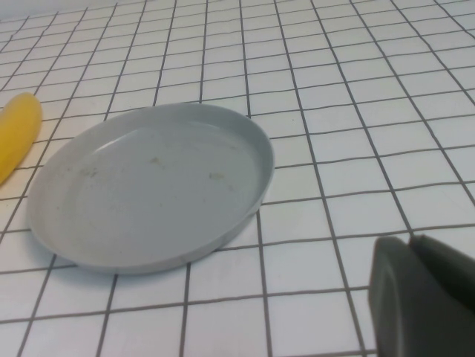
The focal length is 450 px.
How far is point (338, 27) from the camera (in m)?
0.531
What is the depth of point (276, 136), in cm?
39.1
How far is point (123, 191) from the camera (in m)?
0.363
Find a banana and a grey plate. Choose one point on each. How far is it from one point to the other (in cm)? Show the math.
Banana: pixel (20, 117), depth ~ 42.9 cm
Grey plate: pixel (159, 185), depth ~ 36.2 cm
Offset in the image plane ~ 15.6 cm
Depth offset = 42.9 - 36.2 = 6.7 cm
Distance = sqrt(offset in the image plane**2 + depth offset**2) = sqrt(15.6**2 + 6.7**2) = 17.0 cm
